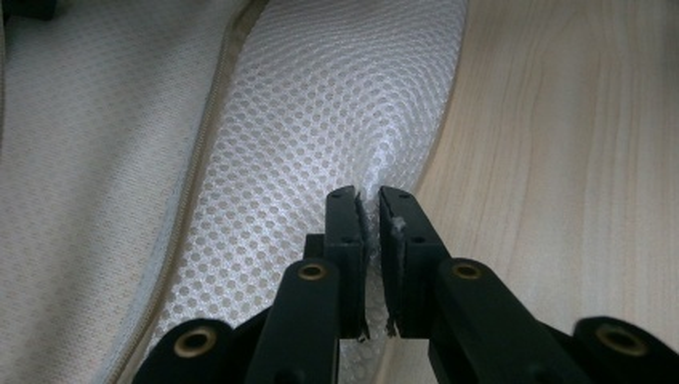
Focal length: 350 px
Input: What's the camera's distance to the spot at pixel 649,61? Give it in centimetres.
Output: 14.1 cm.
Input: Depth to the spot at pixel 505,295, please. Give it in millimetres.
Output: 62 mm.
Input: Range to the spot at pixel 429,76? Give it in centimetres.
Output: 11.5 cm.
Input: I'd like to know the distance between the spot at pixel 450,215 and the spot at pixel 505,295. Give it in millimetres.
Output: 58 mm.
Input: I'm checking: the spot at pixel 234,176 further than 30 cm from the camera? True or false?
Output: False.
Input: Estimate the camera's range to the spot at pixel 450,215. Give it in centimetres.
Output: 11.8 cm.
